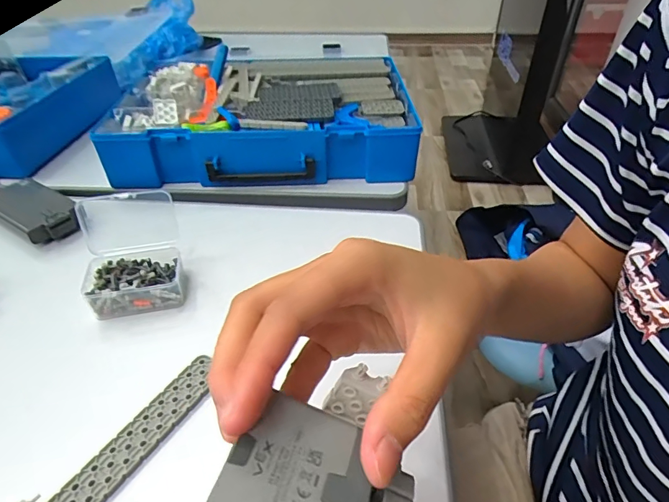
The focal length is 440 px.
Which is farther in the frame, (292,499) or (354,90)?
(354,90)

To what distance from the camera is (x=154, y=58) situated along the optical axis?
2.426 ft

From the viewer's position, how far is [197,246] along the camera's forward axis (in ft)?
1.381

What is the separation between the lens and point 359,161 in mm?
503

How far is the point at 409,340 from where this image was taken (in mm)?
185

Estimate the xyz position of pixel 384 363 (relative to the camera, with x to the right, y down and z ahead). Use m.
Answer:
(0.027, 0.060, 0.235)

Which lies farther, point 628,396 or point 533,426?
point 533,426

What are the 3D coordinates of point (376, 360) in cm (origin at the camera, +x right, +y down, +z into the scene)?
(2.2, 5.8, 23.3)

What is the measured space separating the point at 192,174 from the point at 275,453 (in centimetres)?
41.7

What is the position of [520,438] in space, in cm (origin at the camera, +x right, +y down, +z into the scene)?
(17.4, 17.6, 41.1)

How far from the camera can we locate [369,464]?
151 millimetres

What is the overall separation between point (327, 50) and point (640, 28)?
2.344ft

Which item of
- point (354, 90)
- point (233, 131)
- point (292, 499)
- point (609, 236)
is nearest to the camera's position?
point (292, 499)

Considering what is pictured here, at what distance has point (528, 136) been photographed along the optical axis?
1681 mm

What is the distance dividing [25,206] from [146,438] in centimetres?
29.3

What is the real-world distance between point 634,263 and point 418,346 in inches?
6.18

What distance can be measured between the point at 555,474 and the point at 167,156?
0.487 metres

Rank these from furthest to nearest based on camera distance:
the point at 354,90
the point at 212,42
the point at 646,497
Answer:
the point at 212,42
the point at 354,90
the point at 646,497

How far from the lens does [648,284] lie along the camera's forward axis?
9.35 inches

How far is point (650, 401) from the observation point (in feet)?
0.778

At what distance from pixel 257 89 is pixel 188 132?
0.467 ft

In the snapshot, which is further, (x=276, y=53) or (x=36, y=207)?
(x=276, y=53)

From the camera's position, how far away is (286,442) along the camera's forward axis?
0.155 meters
